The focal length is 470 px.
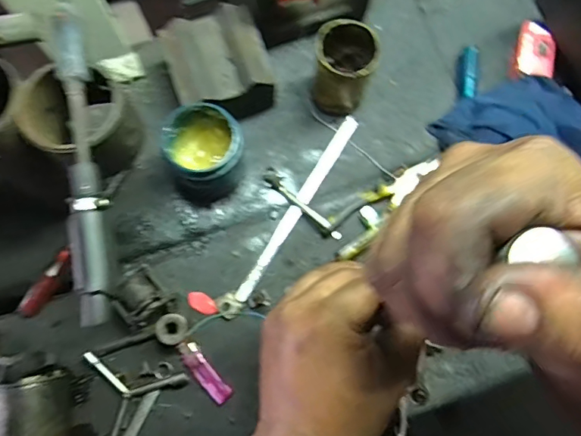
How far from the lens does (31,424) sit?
50.4cm

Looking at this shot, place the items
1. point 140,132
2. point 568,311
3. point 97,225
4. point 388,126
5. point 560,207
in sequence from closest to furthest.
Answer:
point 568,311, point 560,207, point 97,225, point 140,132, point 388,126

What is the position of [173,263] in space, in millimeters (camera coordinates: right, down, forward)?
(-151, 57, 601)

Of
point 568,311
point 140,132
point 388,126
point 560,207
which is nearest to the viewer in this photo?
point 568,311

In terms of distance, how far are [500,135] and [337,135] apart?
0.205m

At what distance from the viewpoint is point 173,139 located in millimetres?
579

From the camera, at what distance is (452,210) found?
0.137m

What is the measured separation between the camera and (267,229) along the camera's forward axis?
2.002ft

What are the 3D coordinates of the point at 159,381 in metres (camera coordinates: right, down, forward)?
(-0.158, 0.197, 0.574)

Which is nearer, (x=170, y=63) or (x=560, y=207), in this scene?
(x=560, y=207)

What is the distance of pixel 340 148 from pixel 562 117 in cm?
26.8

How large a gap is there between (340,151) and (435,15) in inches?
10.46

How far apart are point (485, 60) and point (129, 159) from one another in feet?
1.706

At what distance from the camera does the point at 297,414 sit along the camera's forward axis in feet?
0.929

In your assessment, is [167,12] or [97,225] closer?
[97,225]

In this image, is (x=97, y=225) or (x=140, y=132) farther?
(x=140, y=132)

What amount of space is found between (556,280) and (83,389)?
1.899 feet

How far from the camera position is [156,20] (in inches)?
65.60

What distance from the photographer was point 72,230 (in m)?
0.363

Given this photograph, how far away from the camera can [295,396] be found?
0.929ft

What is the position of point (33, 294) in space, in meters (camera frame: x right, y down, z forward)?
(-0.312, 0.092, 0.570)

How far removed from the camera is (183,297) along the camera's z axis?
1.948 ft

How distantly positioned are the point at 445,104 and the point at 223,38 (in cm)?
31.8
